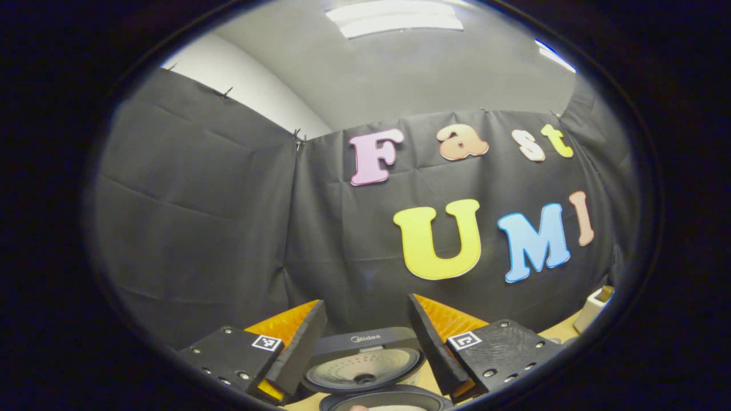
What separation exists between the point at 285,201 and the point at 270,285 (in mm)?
499

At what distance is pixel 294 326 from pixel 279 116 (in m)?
2.360

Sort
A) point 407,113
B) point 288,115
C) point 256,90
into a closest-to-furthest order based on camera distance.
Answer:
1. point 256,90
2. point 288,115
3. point 407,113

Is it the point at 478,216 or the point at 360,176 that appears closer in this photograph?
the point at 478,216

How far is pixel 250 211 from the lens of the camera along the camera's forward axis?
2.323 feet

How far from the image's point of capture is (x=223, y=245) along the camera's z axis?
53.4 centimetres

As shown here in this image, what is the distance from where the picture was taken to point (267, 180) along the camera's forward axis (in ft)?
2.804

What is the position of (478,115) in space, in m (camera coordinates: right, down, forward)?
(0.694, -0.646, 0.820)

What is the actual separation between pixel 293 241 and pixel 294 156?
2.138ft

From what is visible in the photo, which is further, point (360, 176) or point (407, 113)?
point (407, 113)

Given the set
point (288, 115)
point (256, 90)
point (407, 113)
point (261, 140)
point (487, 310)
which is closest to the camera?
point (487, 310)

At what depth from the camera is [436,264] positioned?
63.7cm

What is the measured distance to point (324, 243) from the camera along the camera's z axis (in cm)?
79.4

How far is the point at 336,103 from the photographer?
7.658ft

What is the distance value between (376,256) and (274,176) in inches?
28.27

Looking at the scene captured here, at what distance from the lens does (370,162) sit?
0.937 metres

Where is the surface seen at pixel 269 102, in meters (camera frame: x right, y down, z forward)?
(-1.177, -1.459, 1.639)

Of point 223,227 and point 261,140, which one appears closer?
point 223,227

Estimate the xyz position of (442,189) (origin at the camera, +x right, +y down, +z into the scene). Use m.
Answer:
(0.340, -0.093, 0.755)

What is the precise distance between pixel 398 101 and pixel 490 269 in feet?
8.468

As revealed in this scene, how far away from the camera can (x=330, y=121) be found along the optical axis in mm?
2711

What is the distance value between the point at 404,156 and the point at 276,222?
750 millimetres

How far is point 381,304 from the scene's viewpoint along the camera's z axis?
25.15 inches
